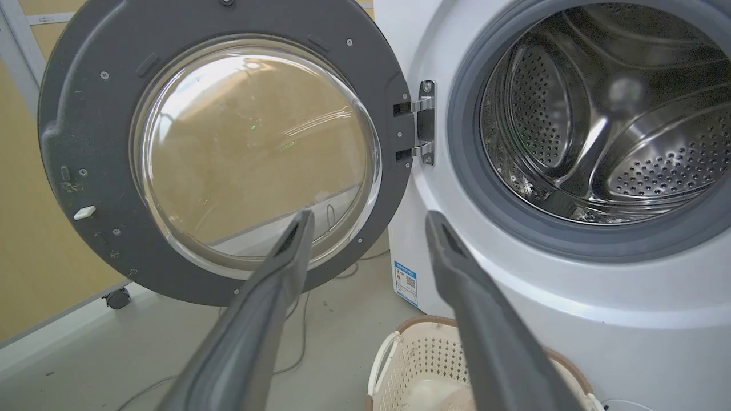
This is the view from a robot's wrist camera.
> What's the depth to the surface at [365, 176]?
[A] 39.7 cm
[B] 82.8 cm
[A] 39.7 cm
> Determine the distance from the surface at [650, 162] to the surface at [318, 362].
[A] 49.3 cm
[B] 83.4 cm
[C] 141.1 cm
[B] 83.4 cm
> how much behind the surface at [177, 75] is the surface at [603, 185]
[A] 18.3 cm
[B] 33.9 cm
[B] 33.9 cm
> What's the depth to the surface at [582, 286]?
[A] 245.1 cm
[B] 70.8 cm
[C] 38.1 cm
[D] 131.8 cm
[C] 38.1 cm
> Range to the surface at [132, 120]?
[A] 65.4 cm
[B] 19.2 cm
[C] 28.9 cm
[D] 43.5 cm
[C] 28.9 cm
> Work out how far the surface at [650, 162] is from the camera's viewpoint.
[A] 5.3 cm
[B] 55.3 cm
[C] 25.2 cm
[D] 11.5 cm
[B] 55.3 cm
